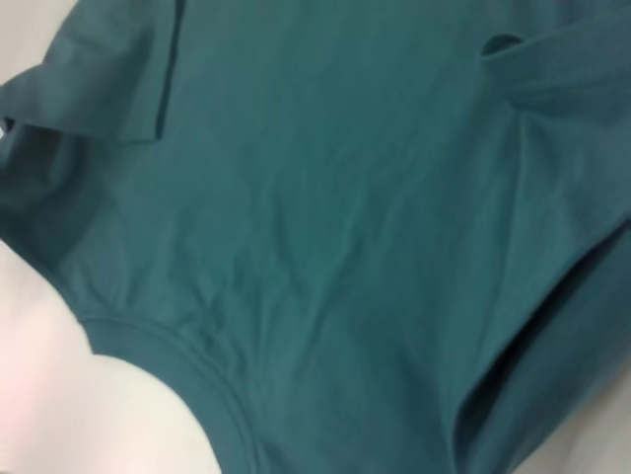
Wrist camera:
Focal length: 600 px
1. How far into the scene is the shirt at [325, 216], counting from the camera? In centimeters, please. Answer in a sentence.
The shirt at [325, 216] sits about 29.6 centimeters away.
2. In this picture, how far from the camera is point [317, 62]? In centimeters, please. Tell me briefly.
32.1 centimeters or so.
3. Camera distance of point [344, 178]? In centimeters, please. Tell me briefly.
29.5 centimeters from the camera.
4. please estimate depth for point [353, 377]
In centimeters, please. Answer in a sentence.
I'd say 26.3 centimeters.
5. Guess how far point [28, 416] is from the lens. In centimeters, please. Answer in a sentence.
That's 41.4 centimeters.
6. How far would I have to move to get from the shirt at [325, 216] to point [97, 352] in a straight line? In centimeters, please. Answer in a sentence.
They're about 18.7 centimeters apart.
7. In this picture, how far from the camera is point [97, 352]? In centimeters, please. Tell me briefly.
About 38.1 centimeters.
